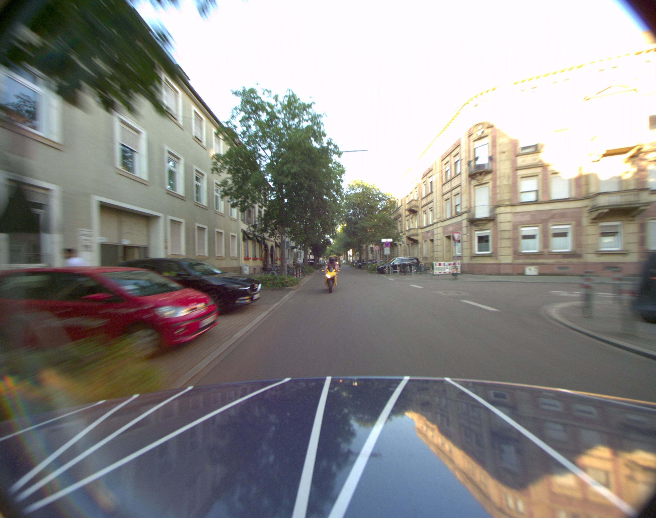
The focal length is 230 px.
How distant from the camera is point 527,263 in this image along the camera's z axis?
16.3 meters

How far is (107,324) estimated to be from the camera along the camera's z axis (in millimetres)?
3518

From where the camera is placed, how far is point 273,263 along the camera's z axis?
110 ft

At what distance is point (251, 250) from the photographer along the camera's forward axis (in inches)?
973

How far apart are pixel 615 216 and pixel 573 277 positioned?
4.35 meters

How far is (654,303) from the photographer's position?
4853 mm

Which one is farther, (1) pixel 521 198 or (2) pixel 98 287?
(1) pixel 521 198

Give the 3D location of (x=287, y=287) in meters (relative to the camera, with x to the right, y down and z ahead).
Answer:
(-2.16, 1.35, 12.00)

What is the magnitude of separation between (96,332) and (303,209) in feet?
44.9

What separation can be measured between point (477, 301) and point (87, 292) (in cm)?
1081

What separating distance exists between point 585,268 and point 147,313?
2266 cm

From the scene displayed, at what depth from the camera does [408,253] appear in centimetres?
3411

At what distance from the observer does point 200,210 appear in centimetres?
1514

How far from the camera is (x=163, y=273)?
22.0 feet

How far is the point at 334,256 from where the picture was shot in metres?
77.5

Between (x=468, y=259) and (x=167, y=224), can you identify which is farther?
(x=468, y=259)

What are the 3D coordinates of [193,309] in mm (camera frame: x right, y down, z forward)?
(-2581, 905, 4367)

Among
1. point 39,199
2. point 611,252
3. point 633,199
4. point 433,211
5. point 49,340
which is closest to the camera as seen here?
point 49,340

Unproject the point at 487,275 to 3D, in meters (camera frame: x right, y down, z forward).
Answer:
(11.83, 1.03, 17.26)

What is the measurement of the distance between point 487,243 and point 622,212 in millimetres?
7891

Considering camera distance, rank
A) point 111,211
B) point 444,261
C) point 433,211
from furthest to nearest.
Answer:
point 433,211
point 444,261
point 111,211

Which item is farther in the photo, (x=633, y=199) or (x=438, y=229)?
(x=438, y=229)

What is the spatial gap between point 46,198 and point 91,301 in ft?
18.6
